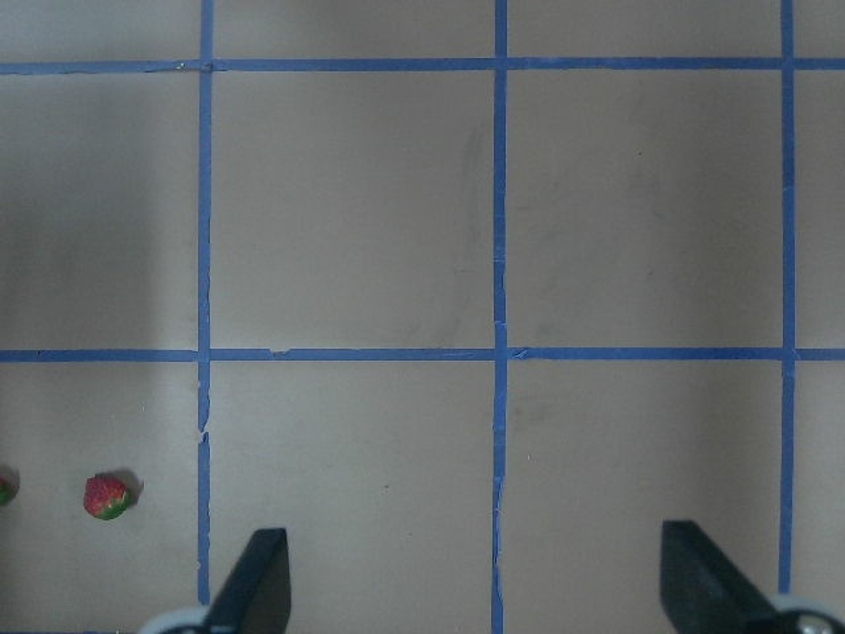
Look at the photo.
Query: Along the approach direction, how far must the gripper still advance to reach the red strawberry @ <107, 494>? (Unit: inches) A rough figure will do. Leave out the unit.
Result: 12
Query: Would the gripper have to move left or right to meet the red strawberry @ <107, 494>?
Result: left
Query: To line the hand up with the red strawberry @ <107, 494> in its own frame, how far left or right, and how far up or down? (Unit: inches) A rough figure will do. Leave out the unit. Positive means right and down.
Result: -11, 5
